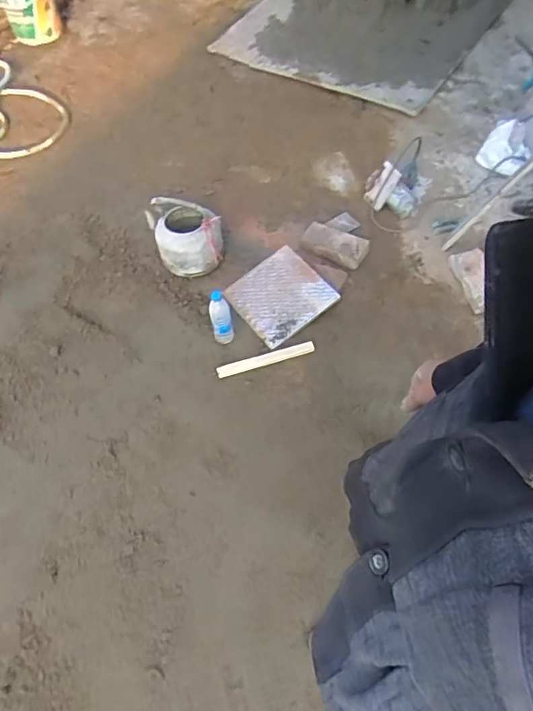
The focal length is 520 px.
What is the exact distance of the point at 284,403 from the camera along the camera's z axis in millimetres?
1637

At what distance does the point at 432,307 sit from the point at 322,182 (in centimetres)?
73.7

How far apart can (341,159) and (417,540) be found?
204.4cm

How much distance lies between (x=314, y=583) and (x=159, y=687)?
1.461 feet

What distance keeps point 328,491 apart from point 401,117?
166.1 cm

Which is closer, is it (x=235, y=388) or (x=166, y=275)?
(x=235, y=388)

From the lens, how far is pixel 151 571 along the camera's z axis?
1.387 m

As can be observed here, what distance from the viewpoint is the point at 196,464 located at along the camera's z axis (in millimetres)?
1542

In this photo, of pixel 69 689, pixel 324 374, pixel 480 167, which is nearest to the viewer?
pixel 69 689

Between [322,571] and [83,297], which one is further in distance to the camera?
[83,297]

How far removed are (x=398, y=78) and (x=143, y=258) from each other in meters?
1.385

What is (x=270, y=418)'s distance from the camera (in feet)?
5.292

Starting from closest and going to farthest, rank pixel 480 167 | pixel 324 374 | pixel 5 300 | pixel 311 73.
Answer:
pixel 324 374 < pixel 5 300 < pixel 480 167 < pixel 311 73

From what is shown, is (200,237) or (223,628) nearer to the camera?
(223,628)

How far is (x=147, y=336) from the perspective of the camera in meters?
1.771

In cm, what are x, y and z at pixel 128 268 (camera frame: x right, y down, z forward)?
(-51.2, -32.4, 194.3)

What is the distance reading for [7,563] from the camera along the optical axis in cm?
140.0

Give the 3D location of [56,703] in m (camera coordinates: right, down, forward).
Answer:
(-0.501, 0.832, 1.247)

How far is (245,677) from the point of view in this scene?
1.261 meters

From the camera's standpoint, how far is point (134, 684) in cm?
126.2

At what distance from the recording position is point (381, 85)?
2275 millimetres

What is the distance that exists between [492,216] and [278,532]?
134.0 cm

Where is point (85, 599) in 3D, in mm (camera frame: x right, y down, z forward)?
(-469, 633, 1354)
